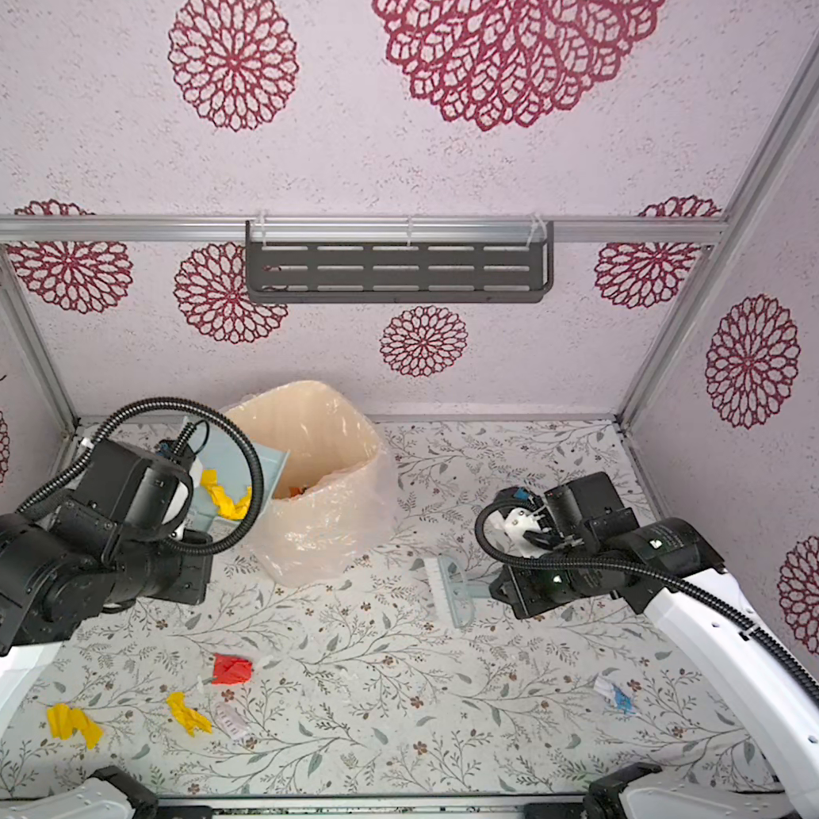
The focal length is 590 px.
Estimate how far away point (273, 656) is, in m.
0.916
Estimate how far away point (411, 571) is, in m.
1.016
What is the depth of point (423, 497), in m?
1.118
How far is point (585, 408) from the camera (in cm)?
127.1
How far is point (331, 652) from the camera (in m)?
0.924
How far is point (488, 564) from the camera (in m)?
1.021
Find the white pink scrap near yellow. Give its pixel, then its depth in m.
(231, 718), 0.848 m
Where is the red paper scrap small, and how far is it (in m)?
(225, 669), 0.889 m
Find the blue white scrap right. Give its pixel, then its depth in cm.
(609, 690), 86.9 cm
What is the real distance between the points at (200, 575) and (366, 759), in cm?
45.5
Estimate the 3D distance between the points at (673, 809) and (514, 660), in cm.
33.9
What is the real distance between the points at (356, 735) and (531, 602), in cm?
34.3
